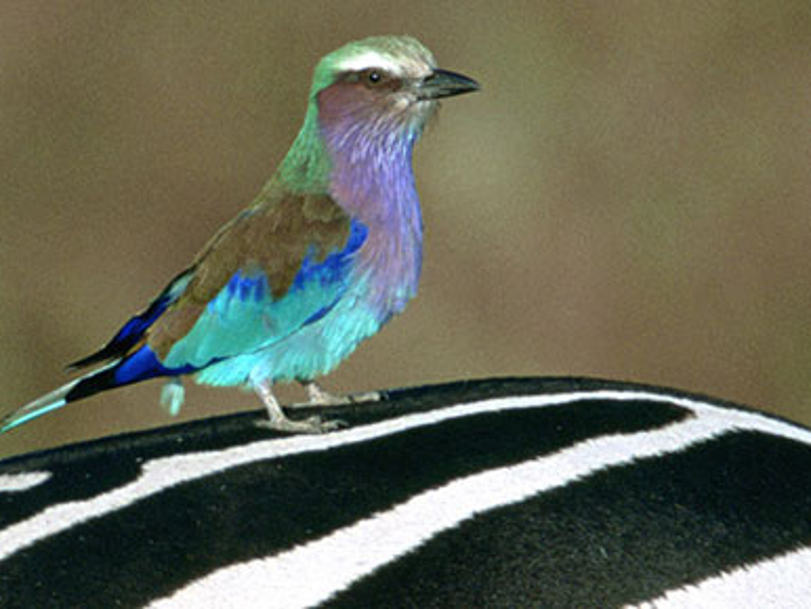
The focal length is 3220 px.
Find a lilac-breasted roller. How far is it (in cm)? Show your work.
Position in the image: (297, 250)
Opposite edges: (7, 429), (446, 74)
Size in pixels = sqrt((446 - 7)^2 + (429 - 74)^2) = 565 px
Physical size: about 26.0 cm
Distance from the camera = focal length * physical size / size in pixels = 3220 * 26.0 / 565 = 148.2 cm
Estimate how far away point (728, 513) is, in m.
1.374
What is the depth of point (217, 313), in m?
1.479
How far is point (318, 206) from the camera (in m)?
1.477
